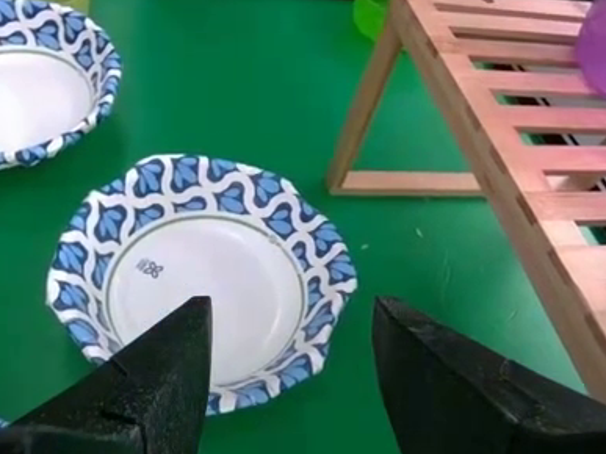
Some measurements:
What is the distance between the camera and the slatted wooden shelf at (x=572, y=193)?
=> Maybe 20.7cm.
How far do you reckon the point at (x=539, y=126) is from the slatted wooden shelf at (x=572, y=193)?
=> Looks like 4.0cm.
Along the viewing direction, how far away is the point at (x=367, y=450)?
=> 29.6cm from the camera.
